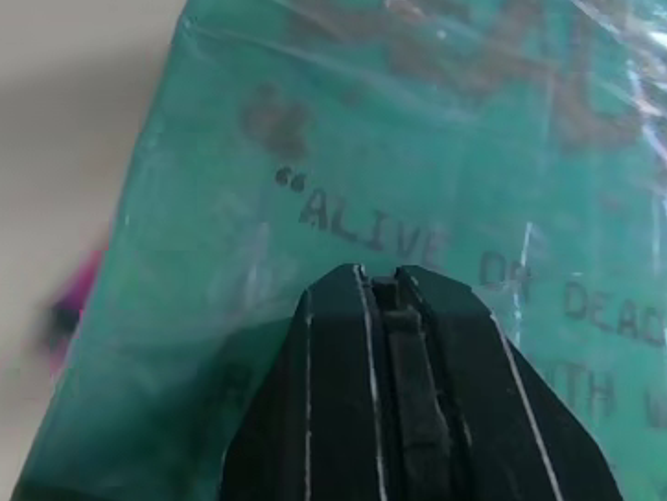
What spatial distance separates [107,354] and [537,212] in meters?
0.067

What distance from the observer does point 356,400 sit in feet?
0.218

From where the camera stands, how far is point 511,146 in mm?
116

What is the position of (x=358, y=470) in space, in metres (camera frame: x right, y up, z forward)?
(0.002, -0.018, 0.060)

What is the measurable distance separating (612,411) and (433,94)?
2.15 inches

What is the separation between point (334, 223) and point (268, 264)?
0.039 ft

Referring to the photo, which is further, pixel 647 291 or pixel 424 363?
pixel 647 291

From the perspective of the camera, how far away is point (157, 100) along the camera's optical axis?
105mm

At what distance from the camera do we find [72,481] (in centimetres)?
8.5

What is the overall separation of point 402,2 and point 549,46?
2.7cm

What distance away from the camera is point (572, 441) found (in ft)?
0.222

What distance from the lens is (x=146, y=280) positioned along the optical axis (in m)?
0.094

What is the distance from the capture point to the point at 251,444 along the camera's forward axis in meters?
0.066

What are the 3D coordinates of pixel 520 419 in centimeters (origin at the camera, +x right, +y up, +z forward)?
(1.7, -1.5, 6.7)

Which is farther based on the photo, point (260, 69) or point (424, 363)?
point (260, 69)

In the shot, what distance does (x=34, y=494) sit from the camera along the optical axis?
8.4 centimetres

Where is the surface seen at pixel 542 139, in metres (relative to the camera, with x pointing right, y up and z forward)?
(0.034, 0.018, 0.118)

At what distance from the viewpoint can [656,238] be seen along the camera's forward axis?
4.67 inches

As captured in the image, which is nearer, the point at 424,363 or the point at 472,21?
the point at 424,363

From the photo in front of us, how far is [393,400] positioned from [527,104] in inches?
2.68

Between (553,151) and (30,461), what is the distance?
0.089 meters
